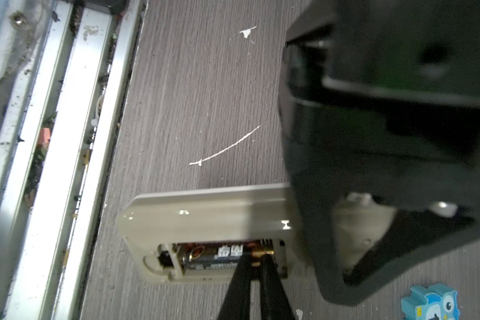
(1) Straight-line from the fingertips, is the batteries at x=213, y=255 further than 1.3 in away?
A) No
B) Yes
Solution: A)
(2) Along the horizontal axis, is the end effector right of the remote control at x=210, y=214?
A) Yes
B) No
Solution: A)
